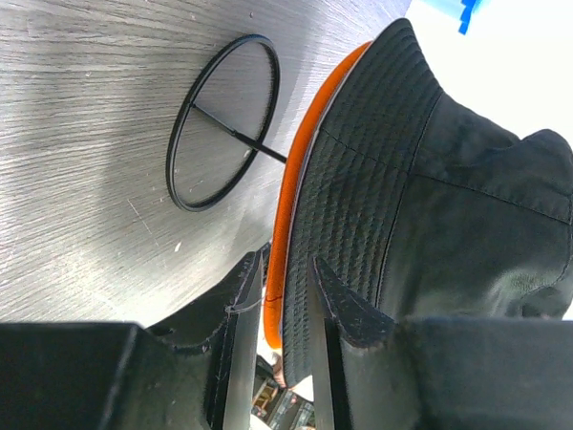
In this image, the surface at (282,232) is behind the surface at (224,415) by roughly 12.6 cm.
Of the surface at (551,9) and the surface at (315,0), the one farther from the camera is the surface at (551,9).
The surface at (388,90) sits 21.5 cm from the camera.
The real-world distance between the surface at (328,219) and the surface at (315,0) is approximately 21.9 cm.
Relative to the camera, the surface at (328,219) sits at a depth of 20.3 cm.
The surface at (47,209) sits 17.1 cm from the camera.
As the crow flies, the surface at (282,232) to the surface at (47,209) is 11.2 cm.
